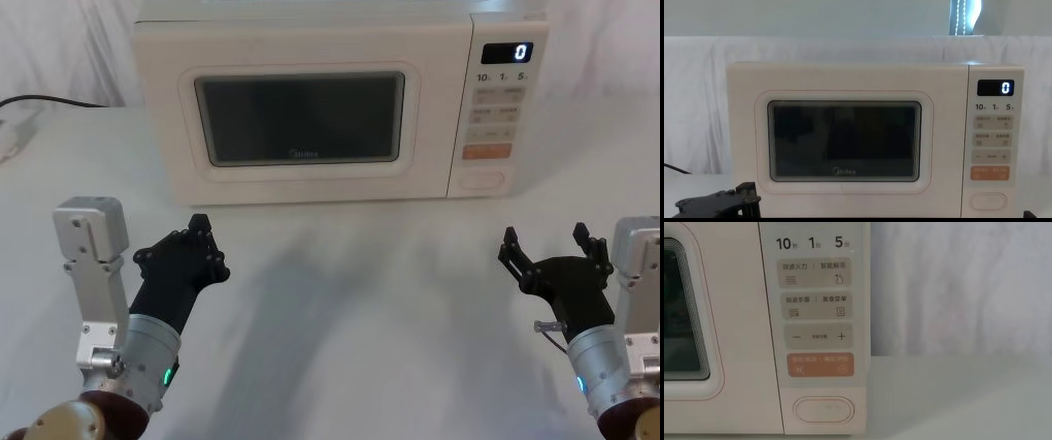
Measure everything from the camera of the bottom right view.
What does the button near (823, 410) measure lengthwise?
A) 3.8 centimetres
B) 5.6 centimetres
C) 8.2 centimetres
B
